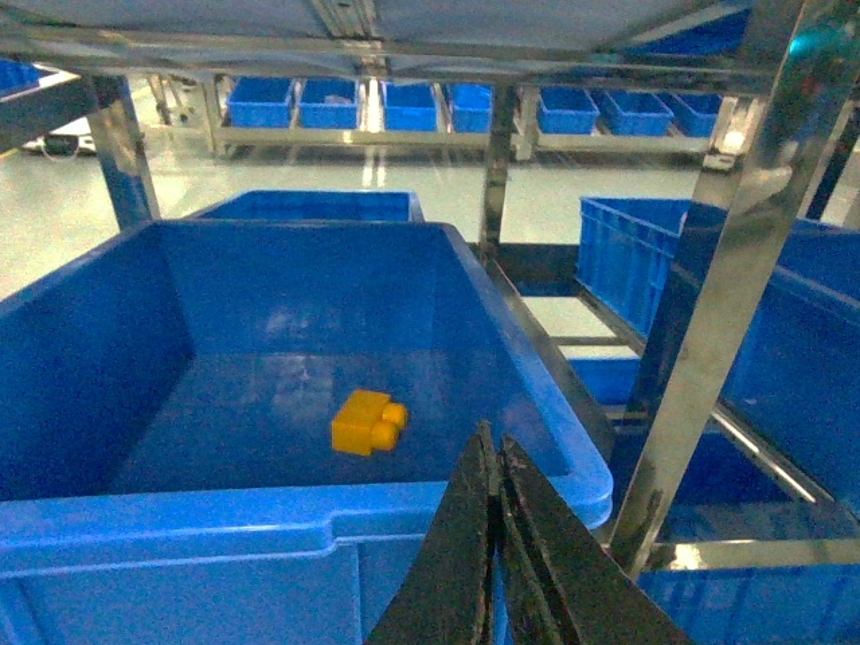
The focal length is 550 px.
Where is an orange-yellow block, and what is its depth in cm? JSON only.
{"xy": [368, 423], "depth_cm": 49.8}
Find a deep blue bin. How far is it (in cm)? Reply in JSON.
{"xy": [180, 368], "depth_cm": 63.7}
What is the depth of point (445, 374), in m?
0.577
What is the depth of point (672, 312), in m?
0.327
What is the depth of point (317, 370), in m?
0.653
